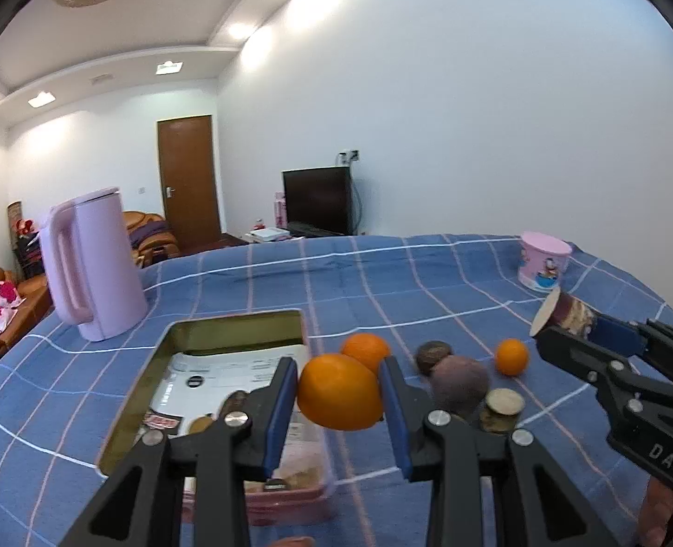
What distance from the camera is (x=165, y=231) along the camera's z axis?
3.00 metres

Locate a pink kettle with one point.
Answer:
(93,263)

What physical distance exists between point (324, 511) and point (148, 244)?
3.33m

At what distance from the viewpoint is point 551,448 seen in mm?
139

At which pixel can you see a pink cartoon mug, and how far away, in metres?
(543, 267), 0.384 metres

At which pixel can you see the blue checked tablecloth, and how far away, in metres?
(392, 281), 0.445 metres

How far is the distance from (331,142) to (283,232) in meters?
0.80

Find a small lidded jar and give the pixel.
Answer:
(501, 409)

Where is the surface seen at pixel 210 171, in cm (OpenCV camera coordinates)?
(-191.4, -158.2, 385.0)

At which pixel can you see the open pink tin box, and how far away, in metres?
(235, 333), 0.284 metres

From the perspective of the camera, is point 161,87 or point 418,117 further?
point 161,87

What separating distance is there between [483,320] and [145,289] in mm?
548

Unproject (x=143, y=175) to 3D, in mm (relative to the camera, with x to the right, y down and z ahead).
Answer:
(-2725, -1443, 3177)

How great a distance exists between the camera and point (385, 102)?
1.39m

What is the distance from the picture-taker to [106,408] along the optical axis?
0.18m

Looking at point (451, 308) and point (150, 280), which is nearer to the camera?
point (451, 308)

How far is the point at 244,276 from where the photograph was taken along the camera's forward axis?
437 millimetres

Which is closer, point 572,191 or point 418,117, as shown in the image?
point 572,191

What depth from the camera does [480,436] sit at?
6.7 cm

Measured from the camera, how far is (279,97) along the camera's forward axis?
2198 mm

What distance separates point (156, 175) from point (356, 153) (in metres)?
3.23

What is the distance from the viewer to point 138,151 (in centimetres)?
302.8
